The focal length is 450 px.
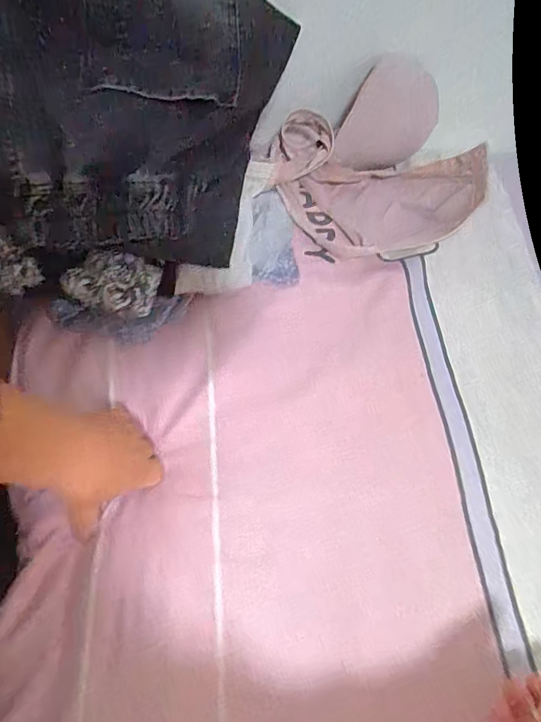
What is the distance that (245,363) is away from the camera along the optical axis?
18.63 inches

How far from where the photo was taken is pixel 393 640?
397mm

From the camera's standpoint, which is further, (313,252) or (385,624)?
(313,252)

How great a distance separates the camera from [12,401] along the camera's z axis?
326 mm

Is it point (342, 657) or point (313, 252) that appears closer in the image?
point (342, 657)

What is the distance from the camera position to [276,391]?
1.521 feet

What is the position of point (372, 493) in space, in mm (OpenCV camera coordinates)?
(99, 128, 439)

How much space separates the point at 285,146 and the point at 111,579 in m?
0.503

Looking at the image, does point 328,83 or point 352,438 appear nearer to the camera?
point 352,438

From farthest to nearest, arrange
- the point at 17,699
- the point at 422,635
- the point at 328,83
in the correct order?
the point at 328,83 → the point at 422,635 → the point at 17,699

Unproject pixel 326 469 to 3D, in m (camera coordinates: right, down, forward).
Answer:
(0.054, 0.106, 0.442)

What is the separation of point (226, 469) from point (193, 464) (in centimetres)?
3.2

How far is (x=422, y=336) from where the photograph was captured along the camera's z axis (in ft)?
1.676

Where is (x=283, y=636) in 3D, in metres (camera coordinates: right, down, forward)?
(0.012, 0.241, 0.397)

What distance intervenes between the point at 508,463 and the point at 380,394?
152mm

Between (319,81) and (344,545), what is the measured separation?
0.552 meters

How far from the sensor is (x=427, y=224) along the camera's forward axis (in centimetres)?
53.9

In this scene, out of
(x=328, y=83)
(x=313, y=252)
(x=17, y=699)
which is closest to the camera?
(x=17, y=699)

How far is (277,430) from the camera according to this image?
0.449m

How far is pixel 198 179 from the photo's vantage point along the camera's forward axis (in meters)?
0.382

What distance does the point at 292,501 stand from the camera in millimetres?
431

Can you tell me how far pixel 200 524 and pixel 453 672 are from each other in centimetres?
24.8

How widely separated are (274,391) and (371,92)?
0.363 meters
